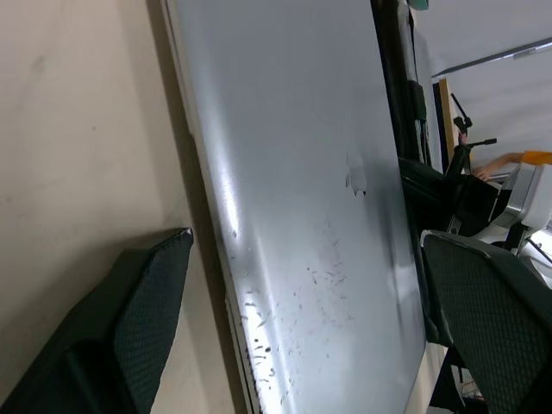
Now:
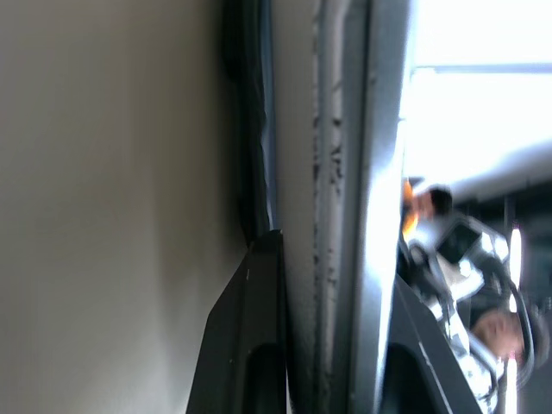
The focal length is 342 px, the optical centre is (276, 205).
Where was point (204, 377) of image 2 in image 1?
on the gripper
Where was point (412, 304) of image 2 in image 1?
on the gripper
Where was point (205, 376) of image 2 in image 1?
on the gripper
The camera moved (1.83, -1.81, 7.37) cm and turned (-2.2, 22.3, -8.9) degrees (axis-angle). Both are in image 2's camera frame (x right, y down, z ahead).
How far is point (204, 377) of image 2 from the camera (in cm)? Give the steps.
In image 1: it moves with the camera, so can't triangulate
Estimated depth ≈ 5.7 cm
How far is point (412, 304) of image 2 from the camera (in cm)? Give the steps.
In image 1: it moves with the camera, so can't triangulate
Estimated depth ≈ 6.8 cm
